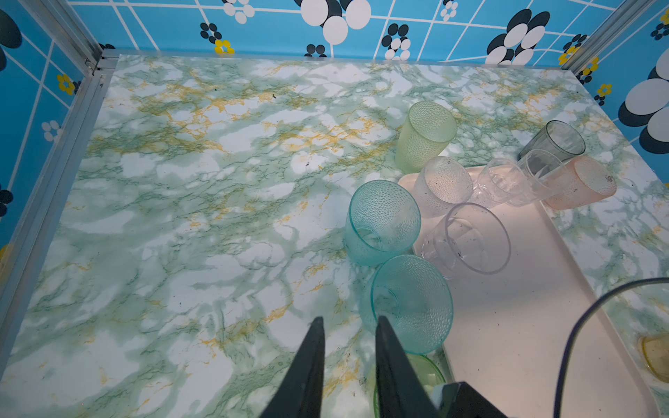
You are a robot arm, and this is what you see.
the pale green tumbler seen at <430, 125> left/right from fingers = 12.4 centimetres right
end effector tip to the tray seen at <519, 308> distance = 37.0 centimetres
the pale green tumbler seen at <430, 125> depth (from camera) = 34.5 centimetres
